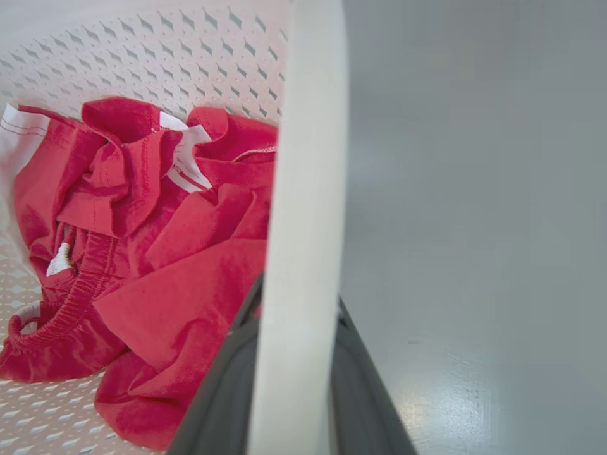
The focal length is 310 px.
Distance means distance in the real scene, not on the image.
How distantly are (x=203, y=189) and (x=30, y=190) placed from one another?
0.139 metres

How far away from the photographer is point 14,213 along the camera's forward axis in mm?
249

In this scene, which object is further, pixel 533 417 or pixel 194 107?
pixel 194 107

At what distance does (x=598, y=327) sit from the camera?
0.166 metres

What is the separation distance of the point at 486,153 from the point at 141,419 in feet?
0.877

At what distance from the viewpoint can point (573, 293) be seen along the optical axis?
174mm

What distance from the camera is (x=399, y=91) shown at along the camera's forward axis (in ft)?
0.745

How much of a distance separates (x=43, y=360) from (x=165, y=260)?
13.7 cm

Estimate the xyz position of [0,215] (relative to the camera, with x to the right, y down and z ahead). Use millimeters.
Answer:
(-249, -11, 242)

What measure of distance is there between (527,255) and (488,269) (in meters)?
0.021

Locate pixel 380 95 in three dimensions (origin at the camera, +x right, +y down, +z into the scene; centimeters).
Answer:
(5.4, -9.2, 23.1)

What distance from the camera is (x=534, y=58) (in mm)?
201

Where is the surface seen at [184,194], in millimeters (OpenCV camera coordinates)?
(-84, -23, 221)

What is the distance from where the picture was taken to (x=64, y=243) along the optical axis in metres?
0.217

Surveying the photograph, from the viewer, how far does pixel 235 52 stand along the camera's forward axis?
16.6 cm

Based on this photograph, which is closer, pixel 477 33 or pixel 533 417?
pixel 533 417

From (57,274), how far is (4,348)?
0.220ft

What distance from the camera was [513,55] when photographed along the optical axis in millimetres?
206

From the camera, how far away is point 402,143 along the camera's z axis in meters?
0.219

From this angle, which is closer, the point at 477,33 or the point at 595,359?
the point at 595,359

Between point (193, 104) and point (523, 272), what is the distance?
0.229m
